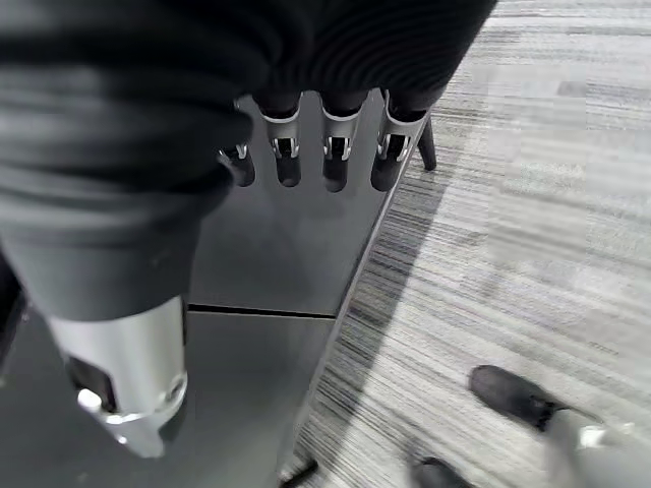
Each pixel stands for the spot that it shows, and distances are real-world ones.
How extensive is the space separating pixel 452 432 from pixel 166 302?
594 millimetres

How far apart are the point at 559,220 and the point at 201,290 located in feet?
1.862

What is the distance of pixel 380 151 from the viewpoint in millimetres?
149

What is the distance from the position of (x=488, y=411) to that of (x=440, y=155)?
46.7 centimetres

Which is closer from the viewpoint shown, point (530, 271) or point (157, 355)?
point (157, 355)

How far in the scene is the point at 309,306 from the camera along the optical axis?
34.4 cm

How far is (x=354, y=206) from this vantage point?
0.347 metres

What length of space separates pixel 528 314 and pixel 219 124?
58.7cm

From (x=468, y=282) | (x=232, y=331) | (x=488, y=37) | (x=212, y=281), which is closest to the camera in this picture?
(x=212, y=281)

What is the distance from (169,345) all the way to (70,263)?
29 mm

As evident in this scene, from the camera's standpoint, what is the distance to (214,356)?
0.821ft

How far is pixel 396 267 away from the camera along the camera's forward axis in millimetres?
631

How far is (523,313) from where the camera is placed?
0.512 meters

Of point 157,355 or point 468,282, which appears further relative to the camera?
point 468,282

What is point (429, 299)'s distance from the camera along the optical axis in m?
0.587

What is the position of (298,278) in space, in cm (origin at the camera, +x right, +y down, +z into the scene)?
(-1.1, 1.7, 30.7)

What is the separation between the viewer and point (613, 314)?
45.8 centimetres

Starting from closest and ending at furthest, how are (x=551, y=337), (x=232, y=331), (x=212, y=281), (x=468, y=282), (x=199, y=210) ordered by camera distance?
(x=199, y=210) → (x=212, y=281) → (x=232, y=331) → (x=551, y=337) → (x=468, y=282)

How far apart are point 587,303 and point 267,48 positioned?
0.600 metres

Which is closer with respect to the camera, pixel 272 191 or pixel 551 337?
pixel 272 191

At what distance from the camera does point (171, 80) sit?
48mm

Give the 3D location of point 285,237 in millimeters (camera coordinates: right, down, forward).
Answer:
(-21, -19, 269)

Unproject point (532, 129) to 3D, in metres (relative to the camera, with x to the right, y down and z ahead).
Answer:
(0.393, -0.231, 0.567)
